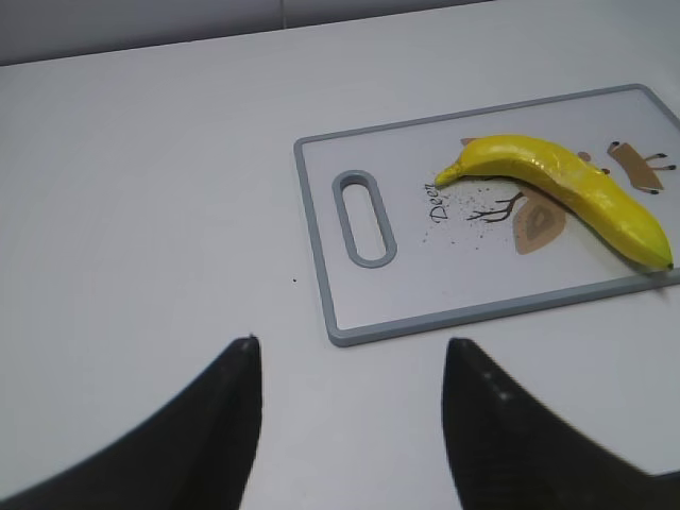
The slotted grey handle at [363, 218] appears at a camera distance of 448 millimetres.
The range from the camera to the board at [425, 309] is 386 millimetres.
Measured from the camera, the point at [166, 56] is 626 millimetres away.
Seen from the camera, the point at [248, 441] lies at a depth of 106 millimetres.
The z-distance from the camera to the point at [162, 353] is 381 millimetres.
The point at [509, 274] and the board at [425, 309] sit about 73 millimetres from each other.
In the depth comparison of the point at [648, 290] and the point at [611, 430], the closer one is the point at [611, 430].
